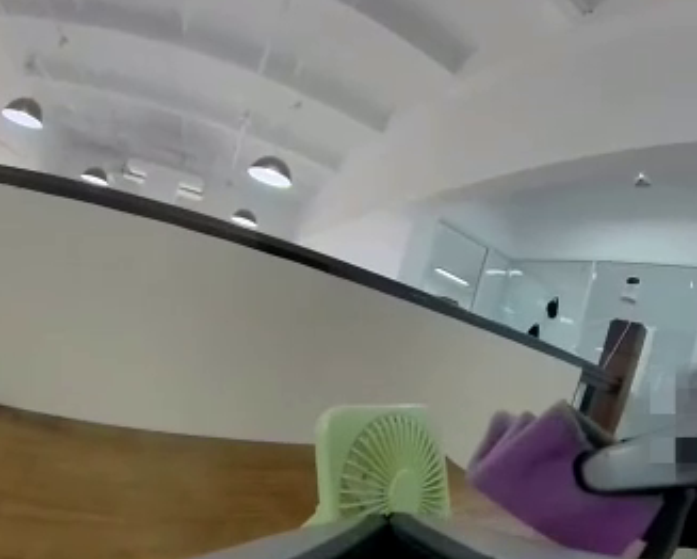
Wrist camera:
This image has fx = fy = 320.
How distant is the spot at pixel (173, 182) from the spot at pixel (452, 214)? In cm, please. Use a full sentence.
The straight-line distance between the spot at pixel (452, 214) and the spot at pixel (173, 182) is 477.1 cm.
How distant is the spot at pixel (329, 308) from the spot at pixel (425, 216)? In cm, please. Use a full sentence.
The straight-line distance between the spot at pixel (425, 216) and the spot at pixel (329, 308) is 345.8 cm.
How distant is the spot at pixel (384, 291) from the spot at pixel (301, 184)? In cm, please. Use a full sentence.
The straight-line distance between the spot at pixel (301, 184) and the spot at pixel (384, 291) is 562.2 cm.
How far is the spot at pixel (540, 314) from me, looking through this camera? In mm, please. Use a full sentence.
Looking through the camera, the spot at pixel (540, 314) is about 3606 mm away.
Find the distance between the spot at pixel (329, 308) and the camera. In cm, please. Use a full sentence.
In this image, the depth of the spot at pixel (329, 308) is roughly 45.4 cm.
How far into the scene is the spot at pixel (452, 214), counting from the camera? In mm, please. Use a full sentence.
Along the camera's viewing axis, the spot at pixel (452, 214) is 3908 mm out.
